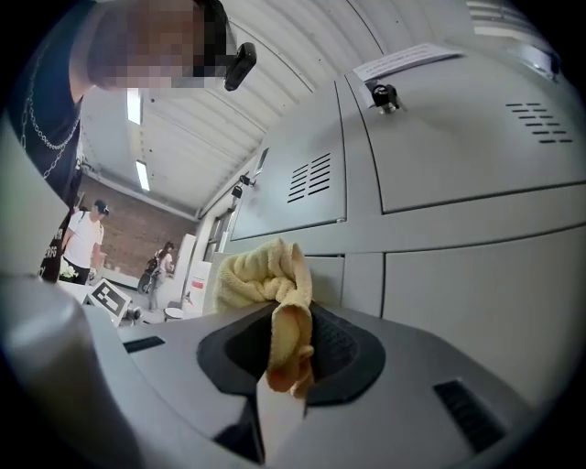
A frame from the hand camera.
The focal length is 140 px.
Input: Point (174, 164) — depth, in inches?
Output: About 79.3 inches.
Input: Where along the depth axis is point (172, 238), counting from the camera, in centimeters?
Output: About 336.9 centimeters.
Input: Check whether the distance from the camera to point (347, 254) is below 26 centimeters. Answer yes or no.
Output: Yes.
